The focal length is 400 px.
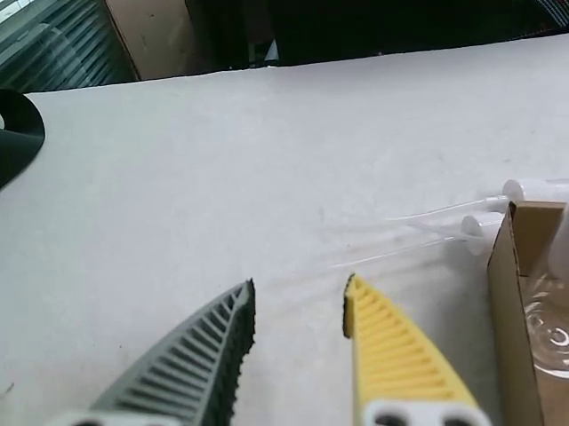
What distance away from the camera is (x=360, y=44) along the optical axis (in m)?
0.535

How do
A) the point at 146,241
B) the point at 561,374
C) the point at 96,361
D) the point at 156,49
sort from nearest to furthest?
the point at 561,374 → the point at 96,361 → the point at 146,241 → the point at 156,49

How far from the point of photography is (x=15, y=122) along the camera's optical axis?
40.0cm

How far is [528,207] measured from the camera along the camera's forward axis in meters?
0.183

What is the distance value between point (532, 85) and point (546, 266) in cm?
20.5

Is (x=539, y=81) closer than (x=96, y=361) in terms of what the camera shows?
No

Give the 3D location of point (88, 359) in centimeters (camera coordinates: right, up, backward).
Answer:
(-10.7, -8.0, -21.9)

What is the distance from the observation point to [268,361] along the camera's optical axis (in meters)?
0.205

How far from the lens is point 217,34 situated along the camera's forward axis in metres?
1.460

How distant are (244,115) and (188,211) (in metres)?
0.122

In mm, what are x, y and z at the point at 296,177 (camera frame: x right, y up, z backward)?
(8, 26, -299)

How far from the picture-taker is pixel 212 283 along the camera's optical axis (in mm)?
244

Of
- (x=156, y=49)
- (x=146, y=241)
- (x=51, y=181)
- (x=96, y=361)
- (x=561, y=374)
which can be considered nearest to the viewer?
(x=561, y=374)

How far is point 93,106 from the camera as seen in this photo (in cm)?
42.0

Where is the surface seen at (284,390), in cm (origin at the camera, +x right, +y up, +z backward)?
(0.0, -8.6, -19.4)

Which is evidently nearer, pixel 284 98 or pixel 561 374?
pixel 561 374

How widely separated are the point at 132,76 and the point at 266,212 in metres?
0.883

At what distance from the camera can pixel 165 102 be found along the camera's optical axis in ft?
1.330

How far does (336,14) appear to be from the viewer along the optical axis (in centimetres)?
51.1

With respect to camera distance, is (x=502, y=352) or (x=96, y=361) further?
(x=96, y=361)

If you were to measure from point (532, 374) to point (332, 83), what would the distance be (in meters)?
0.307

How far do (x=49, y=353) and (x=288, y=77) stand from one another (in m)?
0.311

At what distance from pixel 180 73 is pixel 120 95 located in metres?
0.801
